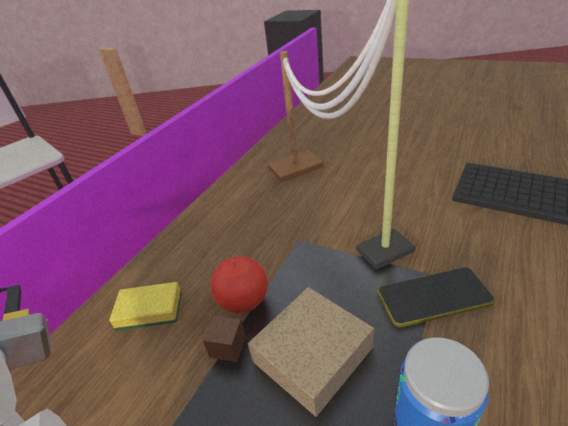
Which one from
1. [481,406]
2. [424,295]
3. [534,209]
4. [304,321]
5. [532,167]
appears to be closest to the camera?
[481,406]

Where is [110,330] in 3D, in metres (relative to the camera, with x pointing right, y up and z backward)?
(-0.262, -0.177, -0.579)

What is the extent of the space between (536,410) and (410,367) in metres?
0.199

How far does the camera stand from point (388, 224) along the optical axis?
60.1 centimetres

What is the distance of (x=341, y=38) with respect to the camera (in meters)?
3.531

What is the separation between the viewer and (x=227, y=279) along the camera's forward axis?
0.535 metres

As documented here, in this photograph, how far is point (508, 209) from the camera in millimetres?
684

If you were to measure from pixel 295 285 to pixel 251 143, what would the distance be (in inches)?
29.60

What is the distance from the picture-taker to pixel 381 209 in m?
0.737

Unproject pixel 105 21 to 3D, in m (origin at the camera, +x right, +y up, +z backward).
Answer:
(-1.599, 1.714, -3.435)

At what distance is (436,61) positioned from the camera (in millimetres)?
1356

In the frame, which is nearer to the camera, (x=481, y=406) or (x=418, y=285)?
(x=481, y=406)

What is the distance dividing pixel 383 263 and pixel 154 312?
357 mm

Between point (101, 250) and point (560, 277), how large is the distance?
83.4 centimetres

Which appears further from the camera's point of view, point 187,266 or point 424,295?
point 187,266

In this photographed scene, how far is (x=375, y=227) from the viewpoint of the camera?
69.7 cm

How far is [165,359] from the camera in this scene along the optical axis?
529 millimetres
